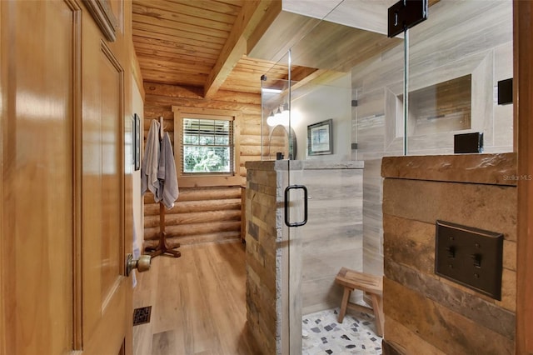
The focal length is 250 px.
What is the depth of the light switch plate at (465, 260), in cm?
49.6
